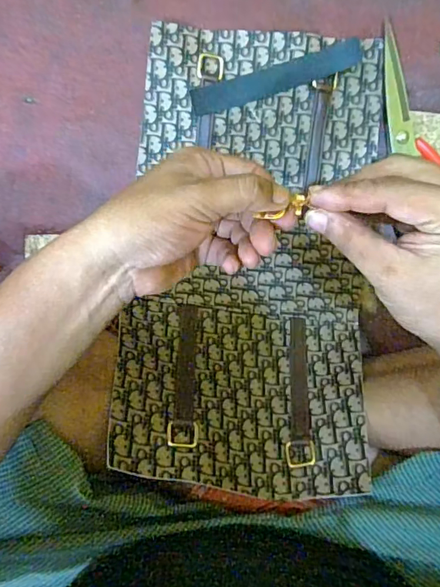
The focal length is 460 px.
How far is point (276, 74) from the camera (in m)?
0.415
